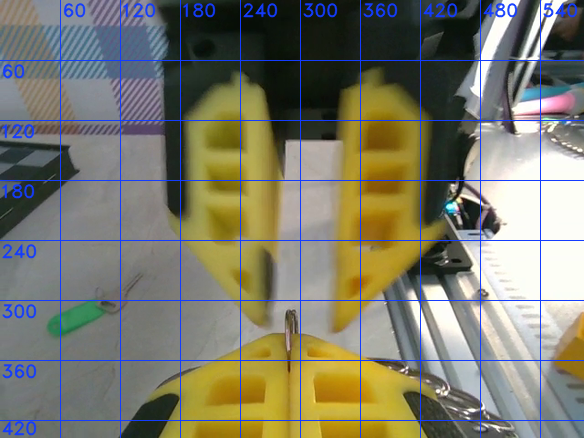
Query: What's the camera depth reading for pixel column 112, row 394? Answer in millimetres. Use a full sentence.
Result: The distance from the camera to pixel column 112, row 394 is 272mm.
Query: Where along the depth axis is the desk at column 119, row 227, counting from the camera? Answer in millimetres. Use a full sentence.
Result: The picture puts the desk at column 119, row 227 at a depth of 431mm.
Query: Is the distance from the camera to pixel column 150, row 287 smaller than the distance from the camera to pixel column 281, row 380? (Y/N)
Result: N
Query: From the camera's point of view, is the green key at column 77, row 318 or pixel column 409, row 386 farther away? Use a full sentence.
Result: Of pixel column 409, row 386 and the green key at column 77, row 318, the more remote from the camera is the green key at column 77, row 318.
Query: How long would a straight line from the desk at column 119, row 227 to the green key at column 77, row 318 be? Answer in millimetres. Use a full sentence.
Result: Measured in 3D, the distance from the desk at column 119, row 227 to the green key at column 77, row 318 is 136mm.
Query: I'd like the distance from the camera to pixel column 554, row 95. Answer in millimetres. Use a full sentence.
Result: Looking through the camera, pixel column 554, row 95 is about 723mm away.
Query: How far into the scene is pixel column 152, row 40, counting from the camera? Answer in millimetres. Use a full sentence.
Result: Pixel column 152, row 40 sits 621mm from the camera.
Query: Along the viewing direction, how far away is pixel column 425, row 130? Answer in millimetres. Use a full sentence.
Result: The camera is separated from pixel column 425, row 130 by 86mm.
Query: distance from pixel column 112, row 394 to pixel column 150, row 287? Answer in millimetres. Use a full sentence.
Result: The segment joining pixel column 112, row 394 and pixel column 150, row 287 has a length of 108mm.
